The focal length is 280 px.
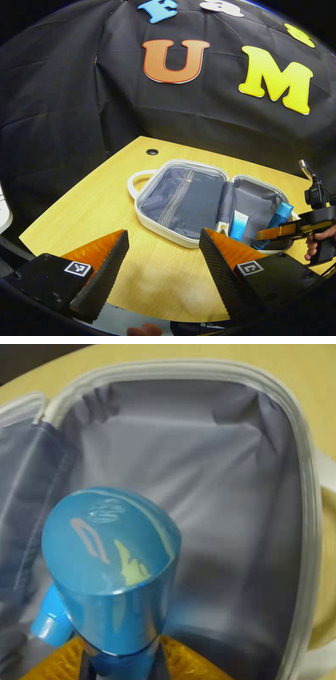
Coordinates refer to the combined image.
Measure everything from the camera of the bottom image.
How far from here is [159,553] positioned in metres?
0.064

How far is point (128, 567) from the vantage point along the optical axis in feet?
0.198

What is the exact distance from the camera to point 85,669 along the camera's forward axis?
92mm

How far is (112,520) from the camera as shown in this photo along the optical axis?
0.066m

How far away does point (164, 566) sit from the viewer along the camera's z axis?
0.207 feet

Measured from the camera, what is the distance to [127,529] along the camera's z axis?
65 millimetres

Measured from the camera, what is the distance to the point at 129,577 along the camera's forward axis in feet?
0.196

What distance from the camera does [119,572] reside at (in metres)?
0.060

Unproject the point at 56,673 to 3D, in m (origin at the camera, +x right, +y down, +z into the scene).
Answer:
(-0.041, 0.071, 0.086)

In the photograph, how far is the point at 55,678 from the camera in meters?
0.082
